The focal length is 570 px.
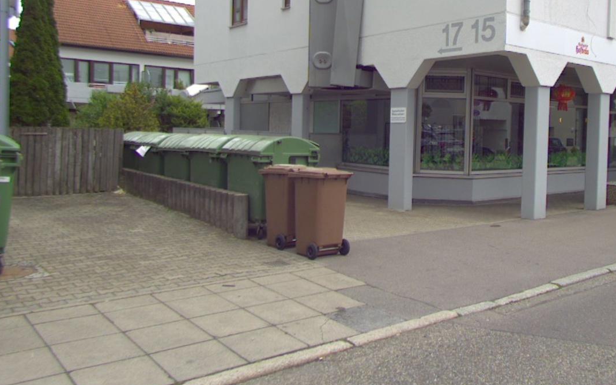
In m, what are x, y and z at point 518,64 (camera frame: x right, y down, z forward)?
(3.90, -2.26, 10.16)

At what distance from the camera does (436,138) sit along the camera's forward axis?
1688cm

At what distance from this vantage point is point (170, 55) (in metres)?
35.9

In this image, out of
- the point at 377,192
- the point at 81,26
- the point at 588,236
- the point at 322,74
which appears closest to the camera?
the point at 588,236

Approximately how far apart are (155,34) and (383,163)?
26.3m

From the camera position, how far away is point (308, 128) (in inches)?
585

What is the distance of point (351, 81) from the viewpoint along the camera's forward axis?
12.6 m

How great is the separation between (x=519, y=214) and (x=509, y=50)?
3019 mm

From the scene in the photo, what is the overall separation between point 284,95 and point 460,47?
855cm

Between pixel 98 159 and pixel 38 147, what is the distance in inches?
43.8

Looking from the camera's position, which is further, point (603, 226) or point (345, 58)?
point (345, 58)

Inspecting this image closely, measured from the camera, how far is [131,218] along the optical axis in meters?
9.21

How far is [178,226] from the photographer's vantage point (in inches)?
346

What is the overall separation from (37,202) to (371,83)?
705cm

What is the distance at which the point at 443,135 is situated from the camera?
17.0 metres

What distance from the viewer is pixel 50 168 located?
11.5m

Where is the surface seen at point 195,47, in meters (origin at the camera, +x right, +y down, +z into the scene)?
(-3.88, -4.85, 19.89)

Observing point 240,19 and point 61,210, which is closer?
point 61,210

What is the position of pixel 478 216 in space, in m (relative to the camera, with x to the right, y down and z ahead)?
(3.21, 0.43, 10.60)

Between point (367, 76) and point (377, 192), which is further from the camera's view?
point (377, 192)

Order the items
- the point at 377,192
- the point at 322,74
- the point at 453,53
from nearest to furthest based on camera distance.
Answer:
the point at 453,53
the point at 322,74
the point at 377,192

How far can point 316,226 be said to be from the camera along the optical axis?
702 centimetres

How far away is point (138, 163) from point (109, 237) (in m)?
4.76
